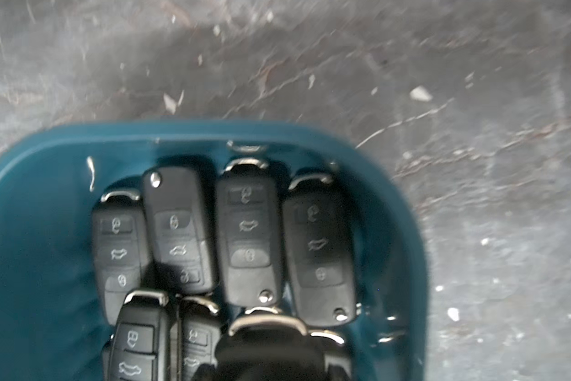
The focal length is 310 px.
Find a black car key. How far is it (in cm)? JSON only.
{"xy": [314, 217], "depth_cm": 14.2}
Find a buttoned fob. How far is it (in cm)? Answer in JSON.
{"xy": [138, 362], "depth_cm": 14.3}
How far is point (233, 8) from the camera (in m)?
0.15
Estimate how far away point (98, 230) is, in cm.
15.7
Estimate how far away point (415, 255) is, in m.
0.09
